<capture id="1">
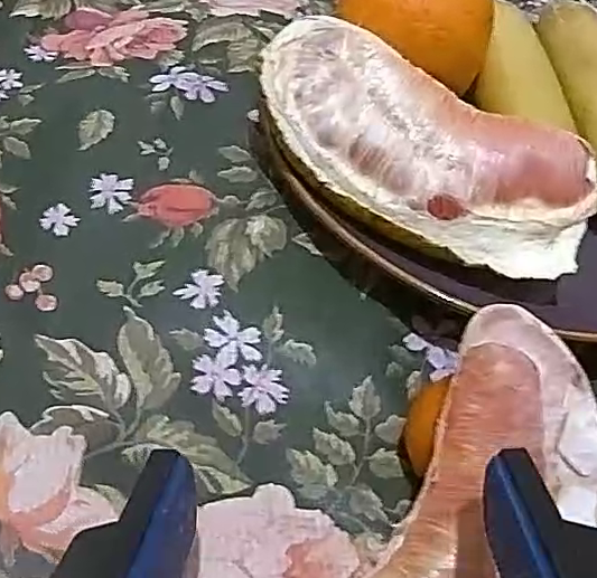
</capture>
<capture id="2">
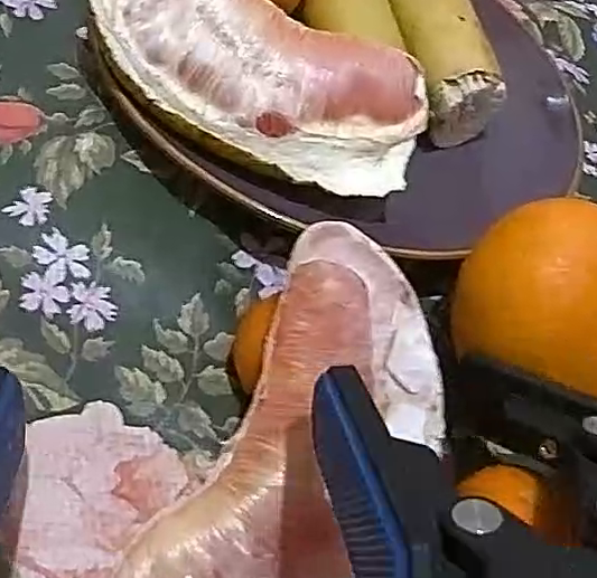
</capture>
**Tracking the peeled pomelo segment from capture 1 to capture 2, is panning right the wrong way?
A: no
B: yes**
B

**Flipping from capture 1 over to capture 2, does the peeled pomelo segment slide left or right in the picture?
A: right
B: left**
B

